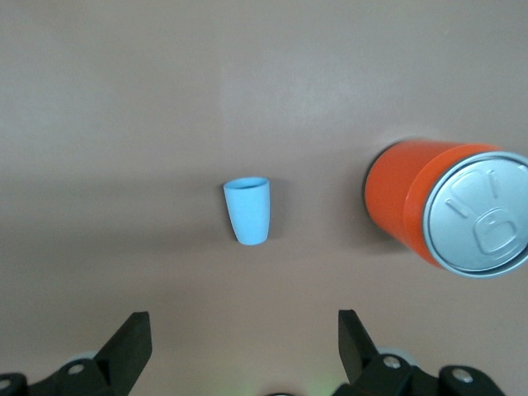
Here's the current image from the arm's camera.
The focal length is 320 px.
How far must I translate sideways so my jaws align with the cup at pixel 429,211 (inches)? Digits only. Positive means right.
Answer: 8.5
Project the fingertip-to-cup at pixel 429,211 vector onto the approach axis: how long is it (inches)? Digits only.
Answer: 9.2
Which way, up or down in the wrist camera picture, should the jaws move so they point straight at the cup at pixel 429,211?
Answer: up
